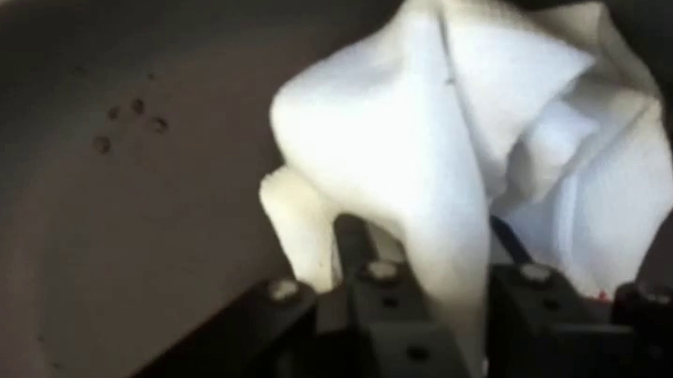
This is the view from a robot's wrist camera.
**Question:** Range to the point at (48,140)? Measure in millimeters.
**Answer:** ~187 mm.

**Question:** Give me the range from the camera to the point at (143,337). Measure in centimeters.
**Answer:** ~22.9 cm.

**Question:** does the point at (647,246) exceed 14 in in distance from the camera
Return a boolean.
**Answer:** False

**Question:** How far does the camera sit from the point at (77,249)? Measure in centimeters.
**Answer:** ~21.2 cm.

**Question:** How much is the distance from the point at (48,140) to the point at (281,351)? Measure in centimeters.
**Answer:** ~11.1 cm.

